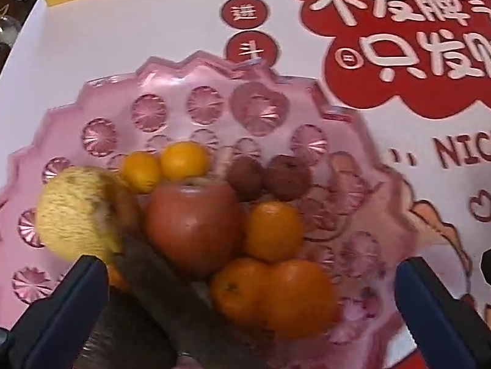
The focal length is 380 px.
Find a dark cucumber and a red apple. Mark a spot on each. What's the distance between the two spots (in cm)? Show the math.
Dark cucumber: at (200, 332), depth ≈ 19.6 cm
Red apple: at (193, 222), depth ≈ 21.9 cm
Offset across the image ≈ 6.1 cm
Depth offset = 21.9 - 19.6 = 2.3 cm
Distance = sqrt(offset across the image^2 + depth offset^2) = sqrt(6.1^2 + 2.3^2) = 6.5 cm
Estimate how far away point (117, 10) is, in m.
0.430
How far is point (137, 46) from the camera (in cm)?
39.0
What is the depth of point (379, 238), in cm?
21.0
